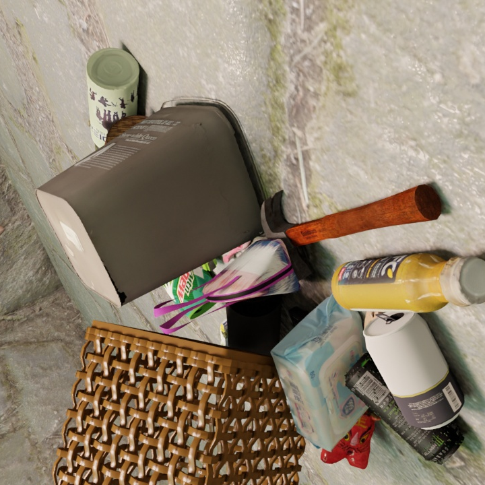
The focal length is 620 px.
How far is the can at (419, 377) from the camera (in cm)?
63.0
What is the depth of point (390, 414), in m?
0.666
